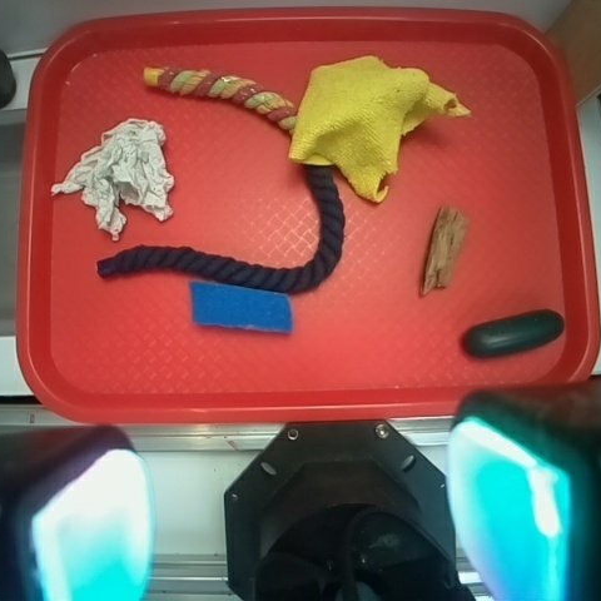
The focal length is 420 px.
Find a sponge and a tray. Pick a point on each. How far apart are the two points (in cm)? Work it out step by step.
Sponge: pixel (242, 308), depth ≈ 28.7 cm
Tray: pixel (299, 376), depth ≈ 29.7 cm
Difference across the image ≈ 6.3 cm
Depth difference = 29.7 - 28.7 = 1.0 cm
Total distance = sqrt(difference across the image^2 + depth difference^2) = sqrt(6.3^2 + 1.0^2) = 6.4 cm
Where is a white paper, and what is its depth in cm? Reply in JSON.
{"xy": [122, 173], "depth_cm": 28.1}
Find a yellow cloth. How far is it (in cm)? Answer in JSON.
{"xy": [368, 120], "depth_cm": 26.4}
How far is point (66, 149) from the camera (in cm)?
30.1
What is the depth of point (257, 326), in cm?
28.7
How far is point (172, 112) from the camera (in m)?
0.305
